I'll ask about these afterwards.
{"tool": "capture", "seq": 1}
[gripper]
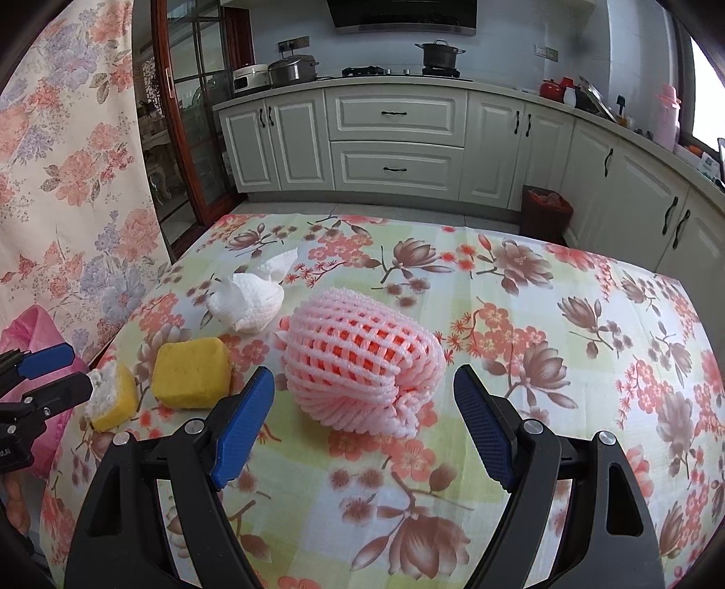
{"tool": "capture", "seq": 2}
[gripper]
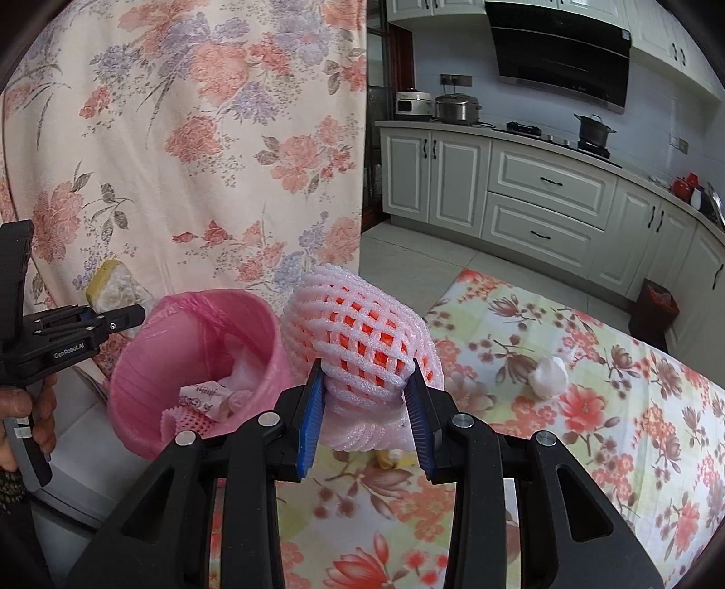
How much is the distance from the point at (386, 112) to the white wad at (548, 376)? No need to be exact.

I get 2263 millimeters.

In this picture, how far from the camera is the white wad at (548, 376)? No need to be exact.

It's roughly 245 millimeters from the lens.

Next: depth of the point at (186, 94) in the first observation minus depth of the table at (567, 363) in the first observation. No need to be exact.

By about 1026 millimeters.

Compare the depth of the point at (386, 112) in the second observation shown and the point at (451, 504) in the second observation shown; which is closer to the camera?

the point at (451, 504) in the second observation shown

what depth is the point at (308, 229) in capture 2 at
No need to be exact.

Maybe 546 millimeters.

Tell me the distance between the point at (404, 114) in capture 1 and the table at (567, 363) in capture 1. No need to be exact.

Straight line: 1401 millimeters.

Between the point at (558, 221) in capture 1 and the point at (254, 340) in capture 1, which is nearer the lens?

It's the point at (254, 340) in capture 1.

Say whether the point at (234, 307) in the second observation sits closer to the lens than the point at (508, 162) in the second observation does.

Yes.

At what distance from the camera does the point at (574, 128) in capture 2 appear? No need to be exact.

Somewhere near 1169 millimeters.

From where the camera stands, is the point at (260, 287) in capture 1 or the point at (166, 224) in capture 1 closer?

The nearer one is the point at (260, 287) in capture 1.

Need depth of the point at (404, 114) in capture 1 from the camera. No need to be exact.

About 1181 millimeters from the camera.

